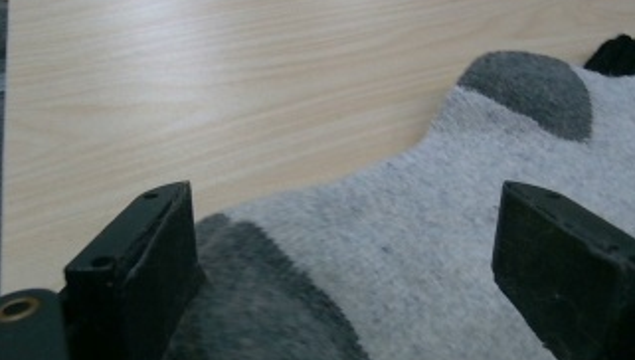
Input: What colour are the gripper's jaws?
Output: The gripper's jaws are black.
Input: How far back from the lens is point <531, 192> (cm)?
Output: Approximately 9.1 centimeters.
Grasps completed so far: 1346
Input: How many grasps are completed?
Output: So far, 1346 grasps have been completed.
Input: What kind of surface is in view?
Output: It is a light surface with a wood-grain look.
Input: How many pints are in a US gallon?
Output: There are 8 US pints in a US gallon.
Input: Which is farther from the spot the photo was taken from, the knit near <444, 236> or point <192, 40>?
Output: Point <192, 40>.
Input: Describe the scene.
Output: A grey knitted item that looks like a sock, with darker grey patches, lies on a light wood-grain surface. Two dark gripper jaws reach in from the lower left and right. A bit of something black shows at the upper right edge.
